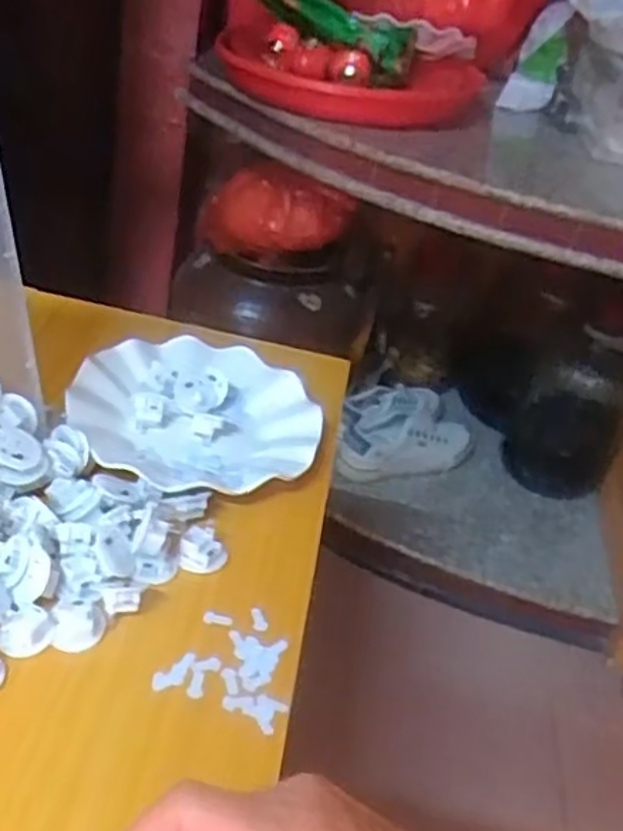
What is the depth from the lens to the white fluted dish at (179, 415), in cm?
61.7
